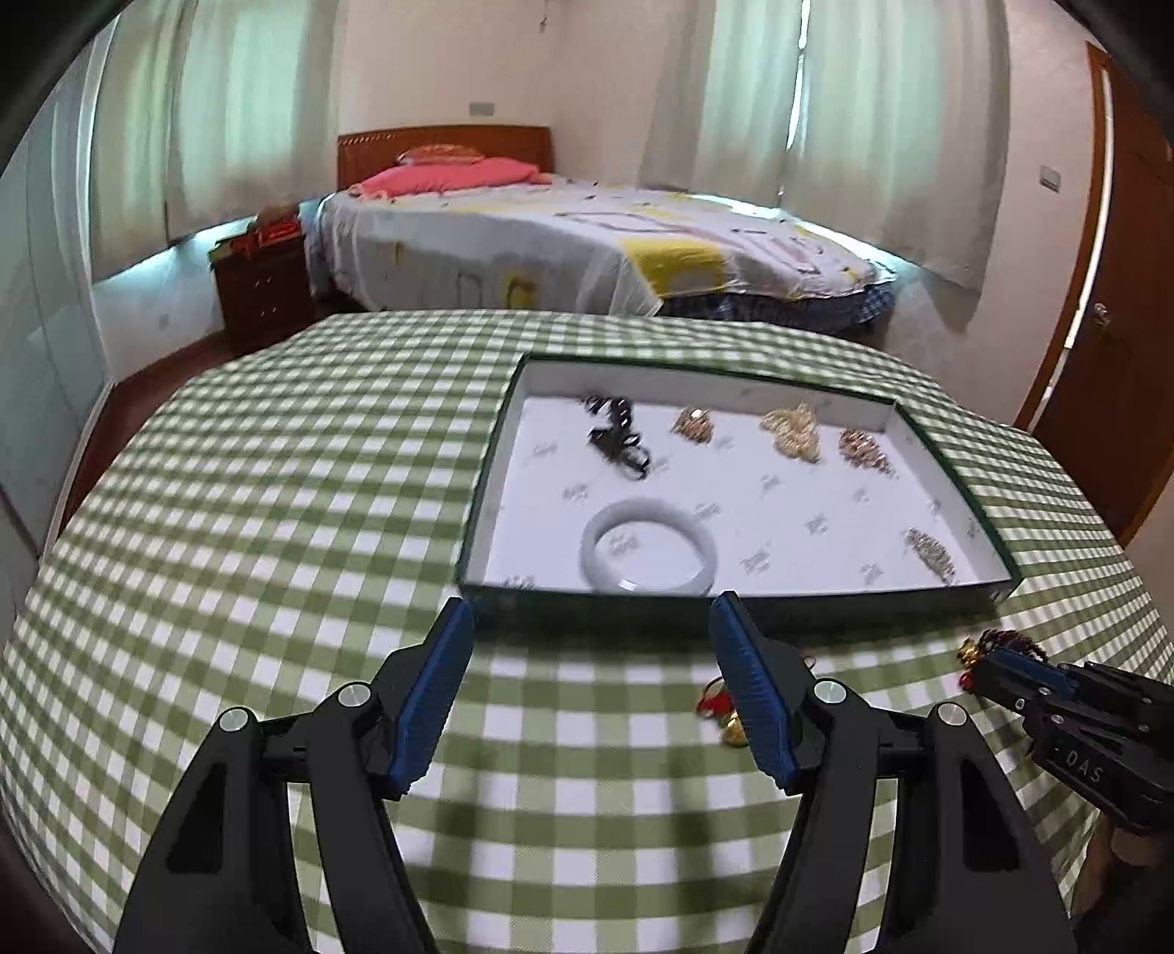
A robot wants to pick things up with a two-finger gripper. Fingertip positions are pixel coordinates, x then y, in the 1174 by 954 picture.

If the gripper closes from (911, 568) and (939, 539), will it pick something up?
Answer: Yes

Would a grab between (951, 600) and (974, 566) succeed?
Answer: No

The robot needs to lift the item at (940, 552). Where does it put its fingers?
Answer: [[917, 576], [943, 542]]

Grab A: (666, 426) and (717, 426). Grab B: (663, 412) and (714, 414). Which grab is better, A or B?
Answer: A

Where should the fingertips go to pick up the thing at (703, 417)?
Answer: [[663, 427], [721, 429]]

